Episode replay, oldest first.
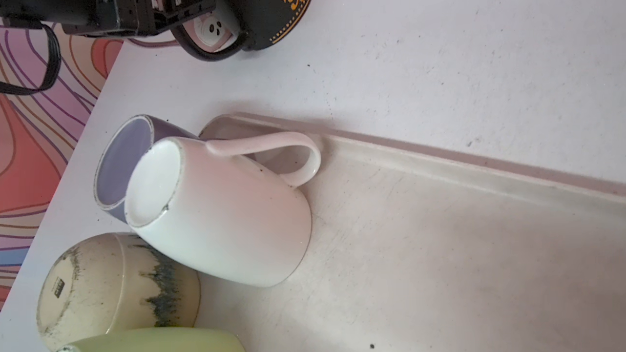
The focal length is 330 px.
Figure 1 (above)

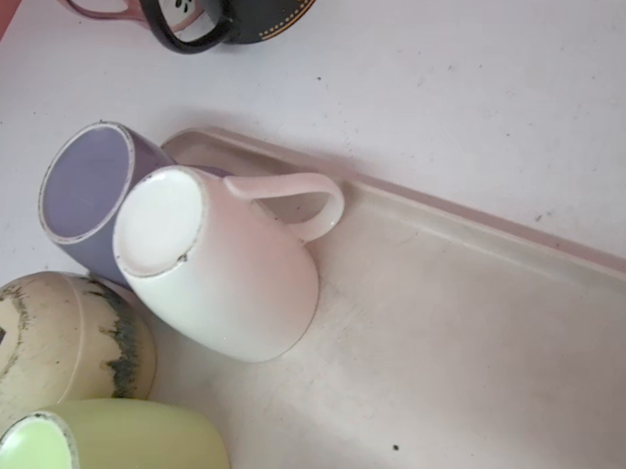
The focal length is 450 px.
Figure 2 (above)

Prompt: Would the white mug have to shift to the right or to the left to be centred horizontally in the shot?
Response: right

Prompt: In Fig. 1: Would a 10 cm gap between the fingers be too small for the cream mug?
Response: nope

